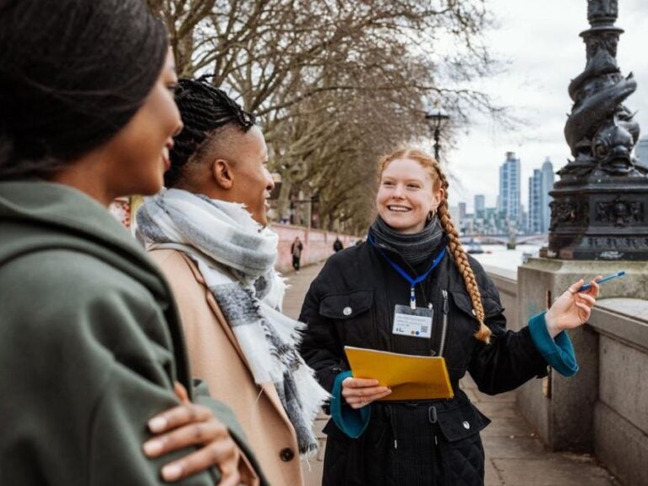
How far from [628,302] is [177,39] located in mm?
9508

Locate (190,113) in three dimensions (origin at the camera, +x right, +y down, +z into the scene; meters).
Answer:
(-0.39, -0.38, 2.08)

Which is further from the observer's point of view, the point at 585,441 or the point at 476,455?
the point at 585,441

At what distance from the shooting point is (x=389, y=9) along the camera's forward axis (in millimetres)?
13874

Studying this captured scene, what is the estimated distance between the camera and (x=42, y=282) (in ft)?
2.96

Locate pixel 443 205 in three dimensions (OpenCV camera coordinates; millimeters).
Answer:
(529, -164, 3141)

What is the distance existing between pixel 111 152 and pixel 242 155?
3.35 feet

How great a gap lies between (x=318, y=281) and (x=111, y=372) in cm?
202

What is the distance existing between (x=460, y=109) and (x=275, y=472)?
16547 mm

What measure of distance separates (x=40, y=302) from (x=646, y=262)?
16.6 ft

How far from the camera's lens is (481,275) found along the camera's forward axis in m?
2.96

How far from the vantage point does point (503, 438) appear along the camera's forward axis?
5.84 m

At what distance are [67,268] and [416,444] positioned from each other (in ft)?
6.40

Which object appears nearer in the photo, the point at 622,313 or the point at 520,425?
the point at 622,313

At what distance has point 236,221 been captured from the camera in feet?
6.59

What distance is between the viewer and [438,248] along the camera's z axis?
286cm

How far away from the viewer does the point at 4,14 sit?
1.02m

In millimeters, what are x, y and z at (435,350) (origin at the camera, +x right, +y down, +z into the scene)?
(426, 410, 2719)

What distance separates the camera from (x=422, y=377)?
2498 mm

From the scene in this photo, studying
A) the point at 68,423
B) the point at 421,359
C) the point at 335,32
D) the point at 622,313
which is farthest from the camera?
the point at 335,32

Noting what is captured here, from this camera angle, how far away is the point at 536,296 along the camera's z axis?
5744mm

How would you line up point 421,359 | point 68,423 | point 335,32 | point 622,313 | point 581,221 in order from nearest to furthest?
point 68,423 < point 421,359 < point 622,313 < point 581,221 < point 335,32
